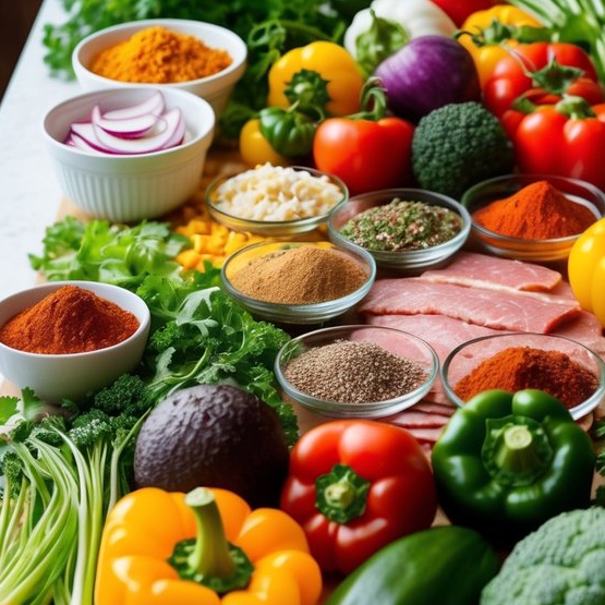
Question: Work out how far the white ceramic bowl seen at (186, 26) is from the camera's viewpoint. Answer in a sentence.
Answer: In this image, the depth of the white ceramic bowl seen at (186, 26) is roughly 1.62 metres.

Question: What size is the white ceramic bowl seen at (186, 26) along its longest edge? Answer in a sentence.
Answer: In real life, the white ceramic bowl seen at (186, 26) is about 0.12 metres long.

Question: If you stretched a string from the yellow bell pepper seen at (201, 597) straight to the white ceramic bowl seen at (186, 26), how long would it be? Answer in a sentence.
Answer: The Euclidean distance from the yellow bell pepper seen at (201, 597) to the white ceramic bowl seen at (186, 26) measures 0.64 metres.

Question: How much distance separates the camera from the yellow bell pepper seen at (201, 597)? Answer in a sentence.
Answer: The camera is separated from the yellow bell pepper seen at (201, 597) by 1.07 metres.

